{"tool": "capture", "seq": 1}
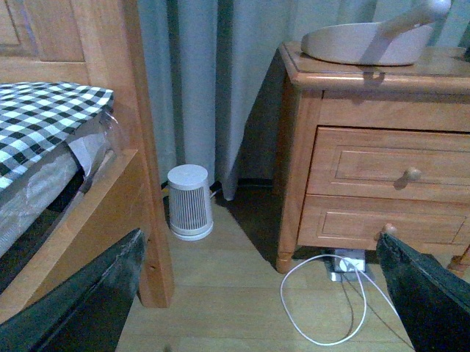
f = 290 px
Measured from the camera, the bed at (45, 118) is 297 millimeters away.
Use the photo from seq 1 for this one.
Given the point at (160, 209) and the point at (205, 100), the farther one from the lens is the point at (205, 100).
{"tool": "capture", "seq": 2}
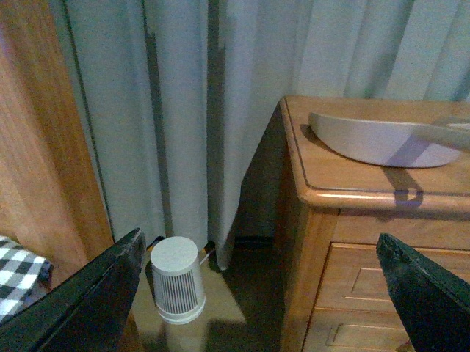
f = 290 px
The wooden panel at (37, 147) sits 236 millimeters from the camera.
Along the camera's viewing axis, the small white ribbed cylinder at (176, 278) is 732 millimeters out.
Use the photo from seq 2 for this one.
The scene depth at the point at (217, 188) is 772 millimeters.
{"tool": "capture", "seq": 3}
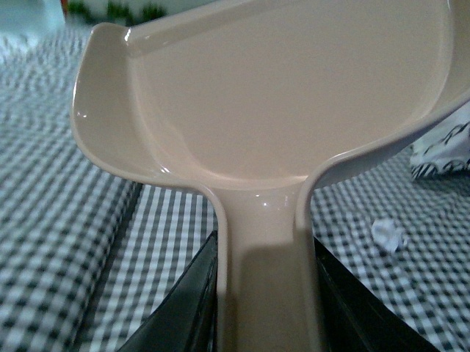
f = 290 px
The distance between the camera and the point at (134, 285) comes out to 400 millimeters.
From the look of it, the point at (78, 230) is 392 millimeters from the camera.
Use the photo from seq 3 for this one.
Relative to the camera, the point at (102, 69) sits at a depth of 202 millimeters.
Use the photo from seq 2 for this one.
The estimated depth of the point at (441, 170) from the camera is 409 millimeters.
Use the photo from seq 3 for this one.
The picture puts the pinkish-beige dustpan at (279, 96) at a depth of 171 millimeters.
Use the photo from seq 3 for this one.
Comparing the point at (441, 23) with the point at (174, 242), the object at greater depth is the point at (174, 242).
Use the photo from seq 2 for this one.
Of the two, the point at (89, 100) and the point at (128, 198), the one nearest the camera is the point at (89, 100).
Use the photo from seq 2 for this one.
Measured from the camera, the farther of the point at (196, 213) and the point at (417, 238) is the point at (196, 213).
